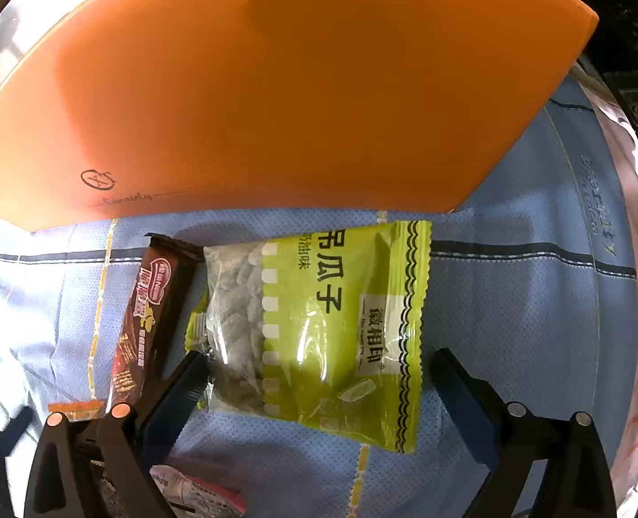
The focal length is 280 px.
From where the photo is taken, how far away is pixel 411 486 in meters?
0.094

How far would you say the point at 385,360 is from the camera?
9.1 centimetres

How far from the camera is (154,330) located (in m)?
0.113

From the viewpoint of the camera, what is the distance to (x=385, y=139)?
0.257 ft

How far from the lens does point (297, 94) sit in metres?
0.063

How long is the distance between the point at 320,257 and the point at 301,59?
0.067 metres

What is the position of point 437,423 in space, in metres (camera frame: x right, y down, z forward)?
(0.054, 0.074, 0.101)

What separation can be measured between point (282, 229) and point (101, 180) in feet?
0.313

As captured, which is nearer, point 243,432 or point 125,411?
point 125,411

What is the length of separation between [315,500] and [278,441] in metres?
0.039

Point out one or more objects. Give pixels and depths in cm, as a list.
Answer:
- light blue checked tablecloth (522, 327): 10.8 cm
- dark brown wafer bar wrapper (149, 318): 11.4 cm
- flat orange plastic board (297, 94): 6.3 cm

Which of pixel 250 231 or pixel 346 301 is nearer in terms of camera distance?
pixel 346 301

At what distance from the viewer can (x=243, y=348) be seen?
4.02 inches

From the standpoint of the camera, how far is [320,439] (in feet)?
0.343

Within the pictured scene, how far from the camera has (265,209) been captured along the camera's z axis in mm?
131

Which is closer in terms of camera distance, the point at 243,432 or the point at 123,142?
the point at 123,142

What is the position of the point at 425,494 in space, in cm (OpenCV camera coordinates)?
(5.3, 11.4, 9.1)
